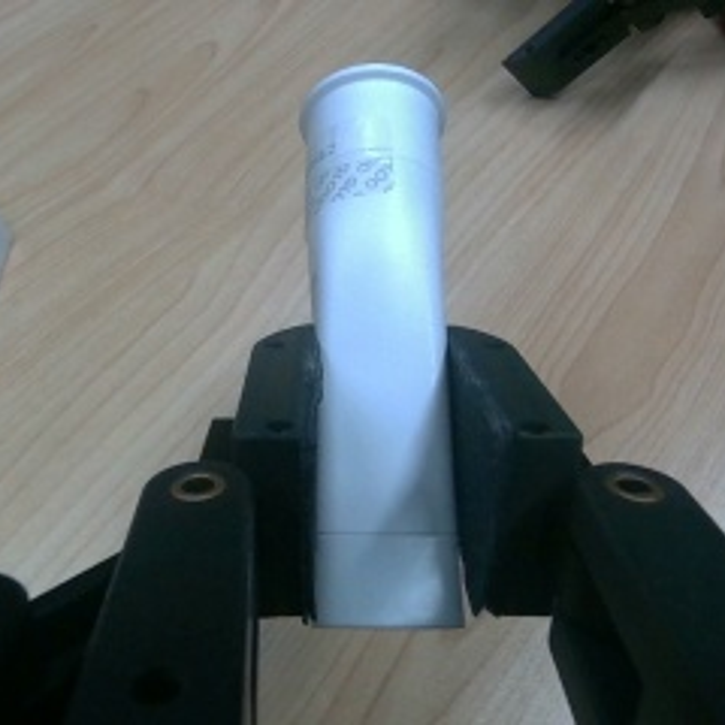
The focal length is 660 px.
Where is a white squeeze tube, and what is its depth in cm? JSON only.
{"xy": [385, 566], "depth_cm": 8.6}
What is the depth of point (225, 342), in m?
0.21
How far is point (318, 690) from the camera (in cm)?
15.1
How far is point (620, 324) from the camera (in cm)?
19.9
